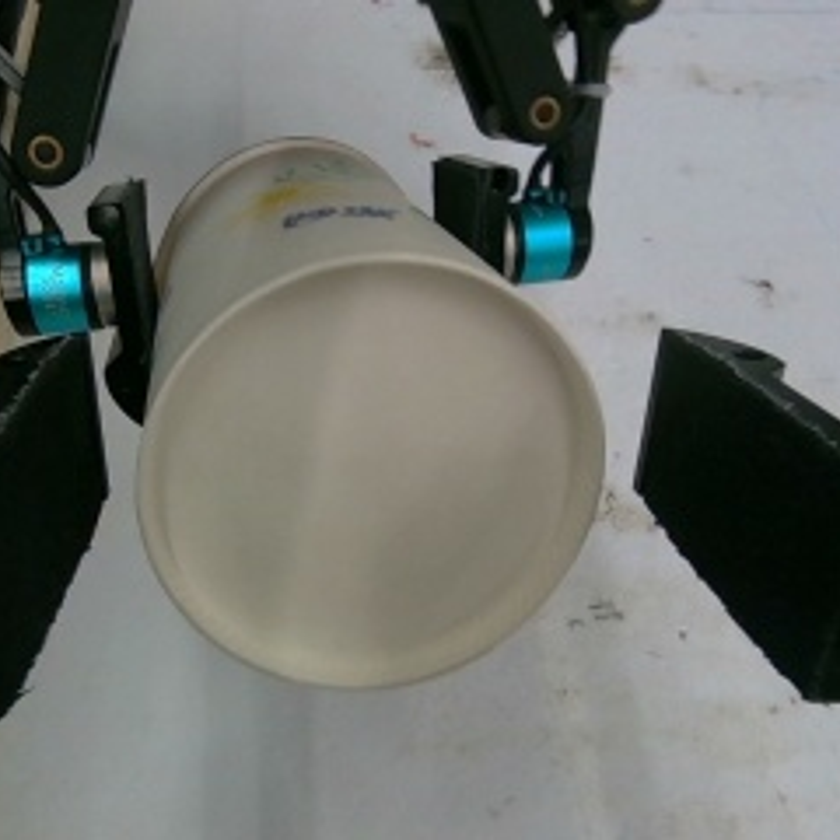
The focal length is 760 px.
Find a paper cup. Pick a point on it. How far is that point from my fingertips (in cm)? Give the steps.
Where the fingertips would meet: pixel (371, 463), depth ≈ 11.2 cm
Paper cup: pixel (369, 467), depth ≈ 8.3 cm
Ahead = object depth - fingertip depth = 8.3 - 11.2 = -2.9 cm
Right of the fingertips ≈ -0.2 cm
Down from the fingertips ≈ -0.1 cm
Total distance = sqrt(ahead^2 + right^2 + down^2) = sqrt((-2.9)^2 + (-0.2)^2 + (-0.1)^2) = 2.9 cm
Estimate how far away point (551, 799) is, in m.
0.179
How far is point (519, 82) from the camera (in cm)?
11.8
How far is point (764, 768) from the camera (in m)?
0.186
